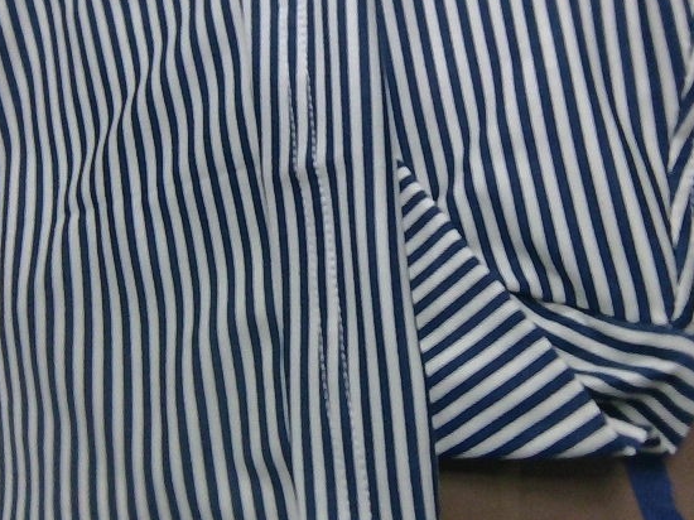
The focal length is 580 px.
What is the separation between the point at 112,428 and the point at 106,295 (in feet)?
0.140

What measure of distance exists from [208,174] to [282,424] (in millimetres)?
80

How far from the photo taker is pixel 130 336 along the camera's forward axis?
0.190m

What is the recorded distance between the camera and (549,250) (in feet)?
0.521

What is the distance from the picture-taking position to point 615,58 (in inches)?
6.21

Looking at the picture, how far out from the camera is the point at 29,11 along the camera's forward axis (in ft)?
0.672

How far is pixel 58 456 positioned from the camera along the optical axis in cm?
19.3

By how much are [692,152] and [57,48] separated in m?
0.204

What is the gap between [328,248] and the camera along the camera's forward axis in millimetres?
170

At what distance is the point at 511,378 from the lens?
0.154 m

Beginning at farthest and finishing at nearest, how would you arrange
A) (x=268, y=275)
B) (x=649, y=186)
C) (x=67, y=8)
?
(x=67, y=8) > (x=268, y=275) > (x=649, y=186)

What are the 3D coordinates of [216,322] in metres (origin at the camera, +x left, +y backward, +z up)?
(0.040, -0.181, -0.019)

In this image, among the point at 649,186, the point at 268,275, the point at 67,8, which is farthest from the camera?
the point at 67,8

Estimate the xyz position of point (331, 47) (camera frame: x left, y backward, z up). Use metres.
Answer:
(0.005, -0.172, 0.063)

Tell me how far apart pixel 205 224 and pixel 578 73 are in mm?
119

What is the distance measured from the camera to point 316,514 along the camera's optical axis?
6.56 inches

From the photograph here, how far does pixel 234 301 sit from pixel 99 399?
56mm

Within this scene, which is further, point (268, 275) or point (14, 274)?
point (14, 274)

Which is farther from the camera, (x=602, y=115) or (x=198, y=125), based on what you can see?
(x=198, y=125)

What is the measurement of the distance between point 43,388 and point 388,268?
0.123 m

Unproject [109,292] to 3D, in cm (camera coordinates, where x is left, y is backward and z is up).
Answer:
(7.9, -19.4, -1.1)

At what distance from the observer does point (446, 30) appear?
170 millimetres
